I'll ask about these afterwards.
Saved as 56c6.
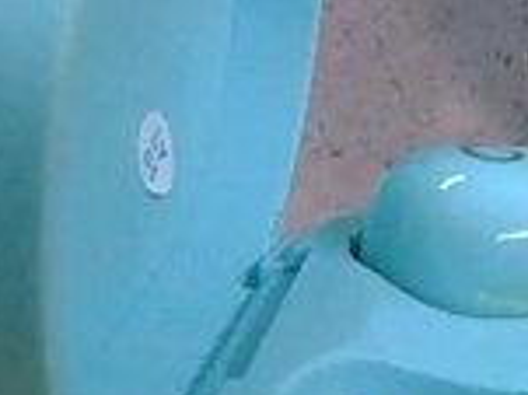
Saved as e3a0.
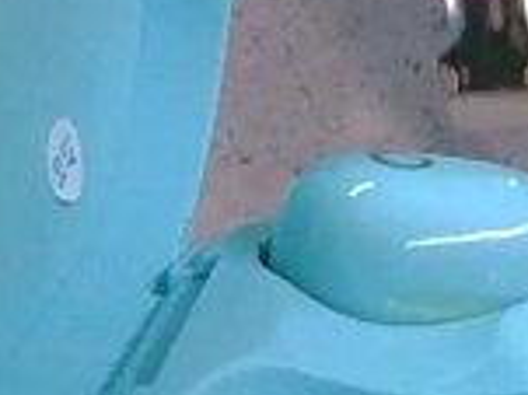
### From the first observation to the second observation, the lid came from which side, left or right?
right

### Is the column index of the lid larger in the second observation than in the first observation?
no

